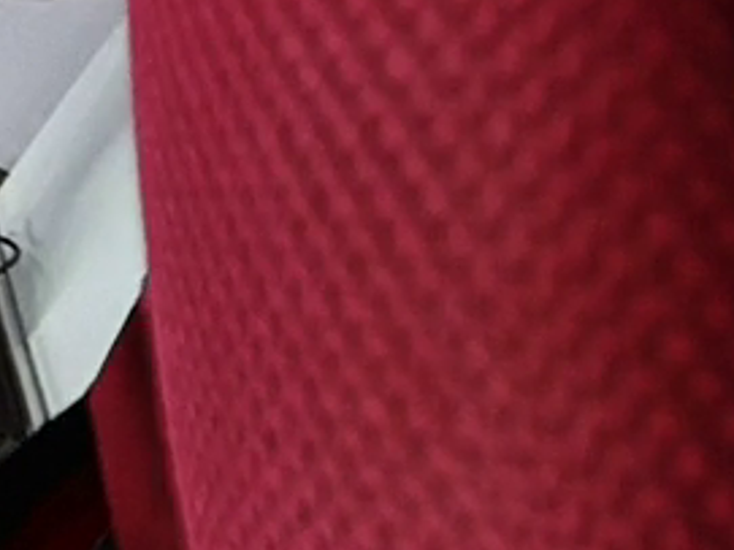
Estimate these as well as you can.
**Question:** Where along the depth axis is the surface at <632, 291>, counting from the camera (inches)? Use a full sentence.
**Answer:** The surface at <632, 291> has a depth from the camera of 1.9 inches.

**Question:** Could you check which is nearer to the camera, the bag located at <488, 350> or the surface at <120, 296>? Use a full sentence.
**Answer:** Of the surface at <120, 296> and the bag located at <488, 350>, the one nearer the lens is the bag located at <488, 350>.

**Question:** which one is more distant the surface at <98, 85> or the surface at <575, 215>
Use a full sentence.
**Answer:** From the camera's viewpoint, the farther of the surface at <98, 85> and the surface at <575, 215> is the surface at <98, 85>.

